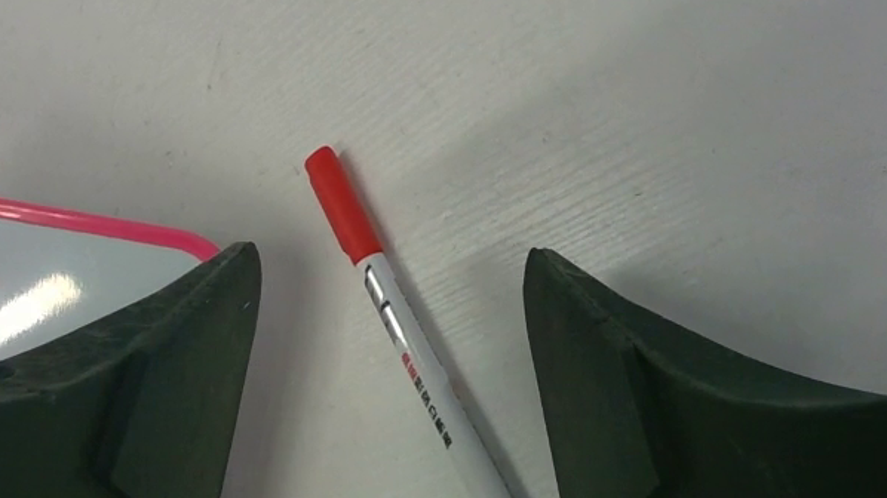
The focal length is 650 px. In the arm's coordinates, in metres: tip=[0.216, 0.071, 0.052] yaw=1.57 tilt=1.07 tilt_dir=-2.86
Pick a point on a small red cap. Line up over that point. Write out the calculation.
Small red cap: pixel (331, 186)
Going straight down, the gripper lands at: (471, 261)
Offset right in the picture ≈ -0.047 m
Offset up in the picture ≈ 0.025 m
Picture right, in the arm's axes = (cos(yaw), sin(yaw)) = (cos(1.57), sin(1.57)) = (0.001, 1.000)
Picture up, in the arm's axes = (-sin(yaw), cos(yaw)) = (-1.000, 0.001)
Move = offset right × picture right + offset up × picture up = -0.047 × (0.001, 1.000) + 0.025 × (-1.000, 0.001) = (-0.025, -0.047) m
New position = tip + move = (0.216, 0.071) + (-0.025, -0.047) = (0.191, 0.024) m
Length of the move = √((-0.025)² + (-0.047)²) = 0.053 m
Lined up before moving (within 0.02 m)? 0.053 ≥ 0.02, so no
